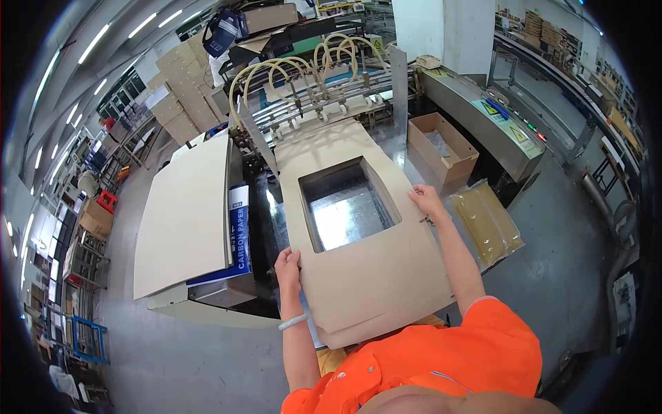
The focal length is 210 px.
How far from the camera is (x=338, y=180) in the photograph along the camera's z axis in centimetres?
77.6

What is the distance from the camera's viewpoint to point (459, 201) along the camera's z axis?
607 millimetres

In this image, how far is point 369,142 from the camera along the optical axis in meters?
0.706

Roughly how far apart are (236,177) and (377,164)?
479 millimetres

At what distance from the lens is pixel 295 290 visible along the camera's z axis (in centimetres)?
44.6

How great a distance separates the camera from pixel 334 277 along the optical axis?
49.6 cm

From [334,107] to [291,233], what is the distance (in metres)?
0.575

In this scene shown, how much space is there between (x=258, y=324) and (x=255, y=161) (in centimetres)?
86.9

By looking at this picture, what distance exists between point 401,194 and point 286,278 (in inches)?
14.13

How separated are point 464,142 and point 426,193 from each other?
0.350m

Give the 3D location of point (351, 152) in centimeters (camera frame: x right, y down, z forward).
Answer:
(7.4, -19.7, 70.2)

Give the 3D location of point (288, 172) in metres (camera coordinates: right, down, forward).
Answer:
(-0.138, -0.129, 0.710)

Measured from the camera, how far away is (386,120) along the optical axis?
0.895 metres

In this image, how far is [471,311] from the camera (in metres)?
0.273

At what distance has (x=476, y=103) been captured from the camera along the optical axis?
1.711ft

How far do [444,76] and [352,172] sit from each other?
22.12 inches

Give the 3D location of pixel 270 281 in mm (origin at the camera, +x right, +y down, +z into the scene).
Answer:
(-186, 225, 625)

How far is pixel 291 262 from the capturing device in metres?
0.484
